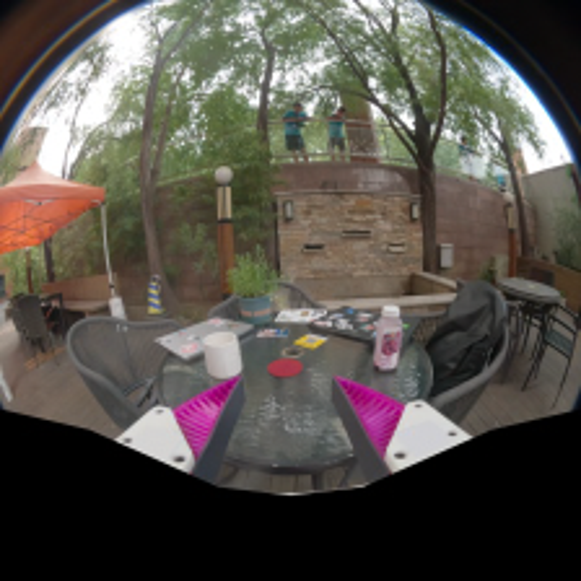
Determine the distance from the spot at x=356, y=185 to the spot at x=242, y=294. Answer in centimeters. About 326.6cm, straight-line.
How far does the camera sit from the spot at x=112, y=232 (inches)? It's roughly 107.7in from the lens.
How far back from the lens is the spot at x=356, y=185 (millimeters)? Estimated at 3352mm.
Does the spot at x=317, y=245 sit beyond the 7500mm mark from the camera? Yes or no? No
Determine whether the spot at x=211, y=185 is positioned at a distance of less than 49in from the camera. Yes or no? No
